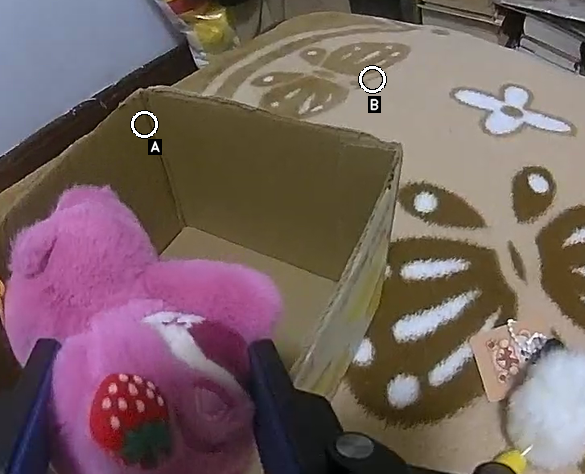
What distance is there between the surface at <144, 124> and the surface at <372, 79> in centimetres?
Around 26.9 centimeters.
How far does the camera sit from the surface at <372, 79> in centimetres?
Around 45.5 centimeters.
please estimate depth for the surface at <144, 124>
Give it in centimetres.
Around 25.7 centimeters.
